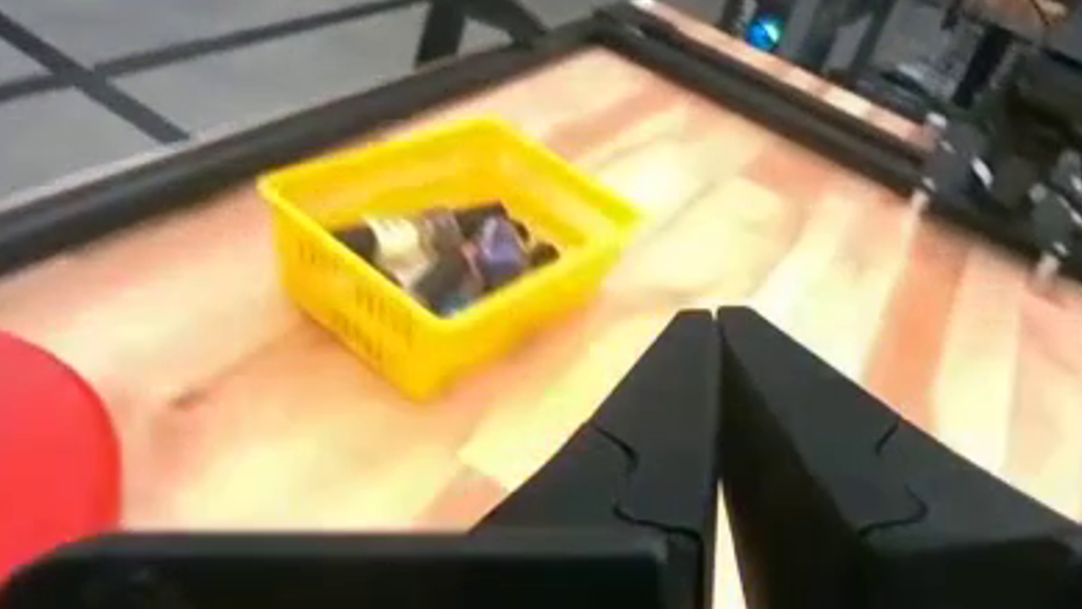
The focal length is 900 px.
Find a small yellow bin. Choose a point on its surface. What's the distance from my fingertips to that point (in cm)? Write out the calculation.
Where the fingertips would meet: pixel (723, 341), depth ≈ 11.0 cm
Small yellow bin: pixel (471, 162), depth ≈ 48.8 cm
Ahead = object depth - fingertip depth = 48.8 - 11.0 = 37.8 cm
Right of the fingertips ≈ -10.1 cm
Down from the fingertips ≈ -3.1 cm
Straight-line distance = √(ahead² + right² + down²) = √(37.8² + (-10.1)² + (-3.1)²) = 39.2 cm
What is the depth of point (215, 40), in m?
2.35
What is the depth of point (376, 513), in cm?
33.0
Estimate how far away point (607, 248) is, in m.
0.43
